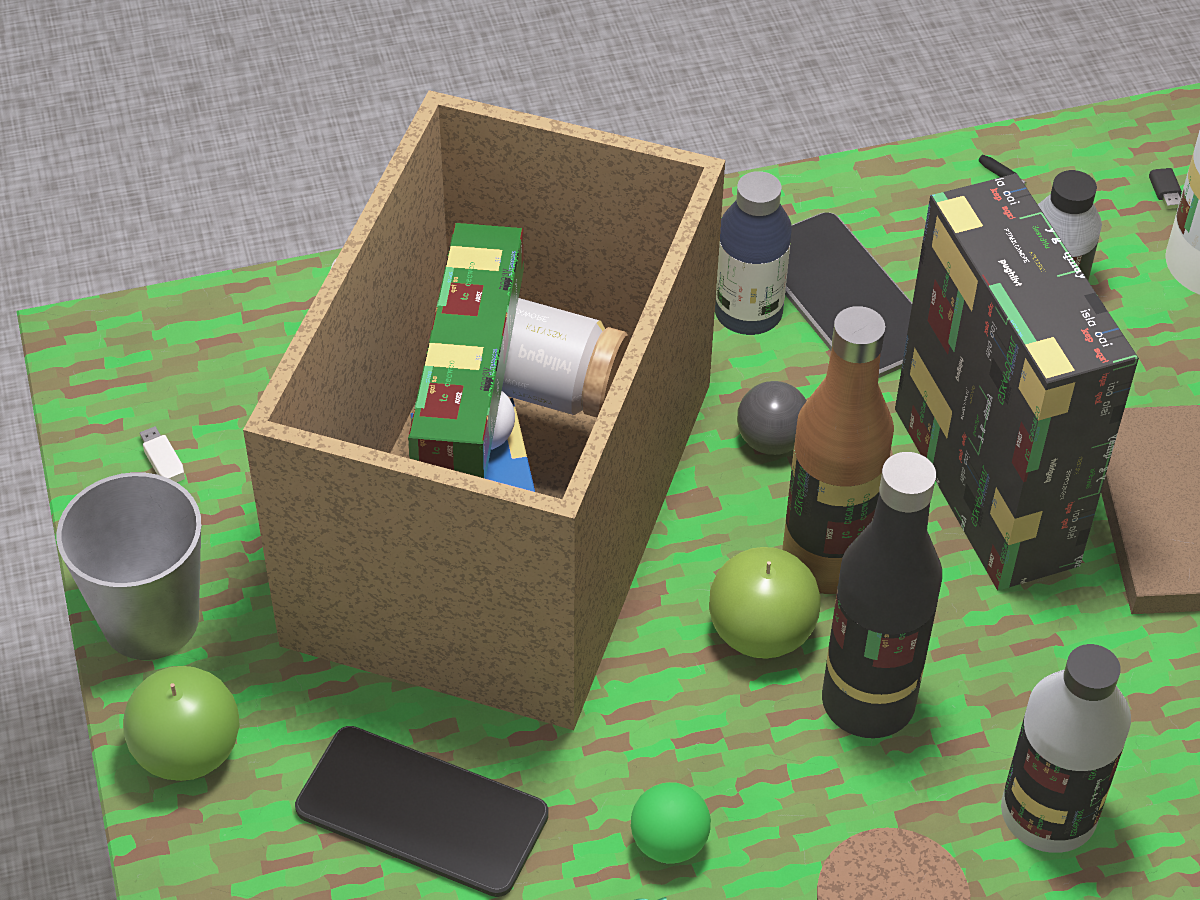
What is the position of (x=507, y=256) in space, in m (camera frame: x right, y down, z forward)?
(-0.059, -0.123, 1.514)

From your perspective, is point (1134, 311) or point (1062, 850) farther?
point (1134, 311)

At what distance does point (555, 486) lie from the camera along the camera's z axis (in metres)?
1.616

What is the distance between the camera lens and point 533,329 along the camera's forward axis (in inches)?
60.16

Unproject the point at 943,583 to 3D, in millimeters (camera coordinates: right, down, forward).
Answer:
(226, 88, 1572)

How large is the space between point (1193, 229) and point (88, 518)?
31.42 inches

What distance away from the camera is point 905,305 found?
171.6 centimetres

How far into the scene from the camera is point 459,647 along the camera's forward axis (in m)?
1.467

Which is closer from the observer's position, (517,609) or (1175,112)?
(517,609)

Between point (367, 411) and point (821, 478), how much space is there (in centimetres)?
30.2

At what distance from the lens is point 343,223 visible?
2692 millimetres

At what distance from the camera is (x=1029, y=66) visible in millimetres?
2867

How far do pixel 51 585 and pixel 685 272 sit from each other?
3.648 ft

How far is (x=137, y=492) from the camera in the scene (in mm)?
1506

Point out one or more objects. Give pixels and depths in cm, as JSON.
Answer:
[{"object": "plug", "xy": [162, 455], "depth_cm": 162.1}, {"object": "cup", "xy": [135, 548], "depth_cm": 153.9}]

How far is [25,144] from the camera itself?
9.077 ft

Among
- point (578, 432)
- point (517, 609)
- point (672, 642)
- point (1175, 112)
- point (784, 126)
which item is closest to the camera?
point (517, 609)

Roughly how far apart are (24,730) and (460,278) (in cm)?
97.0
